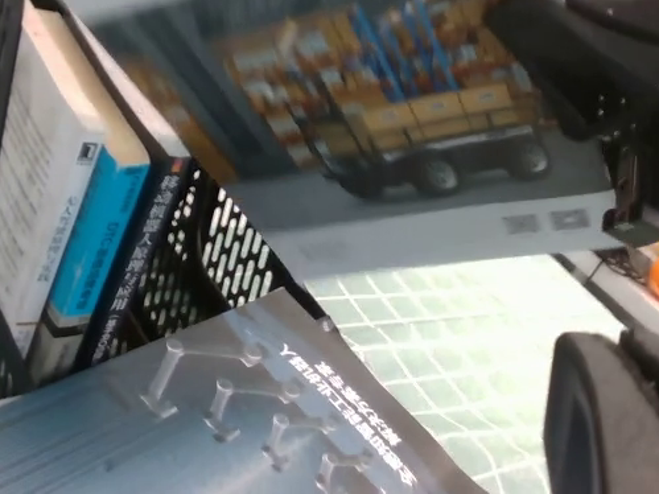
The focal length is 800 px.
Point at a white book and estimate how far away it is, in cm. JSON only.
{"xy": [52, 143], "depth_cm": 42.4}
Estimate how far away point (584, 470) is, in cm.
9.7
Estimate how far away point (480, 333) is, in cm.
86.9
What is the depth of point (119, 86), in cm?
44.3
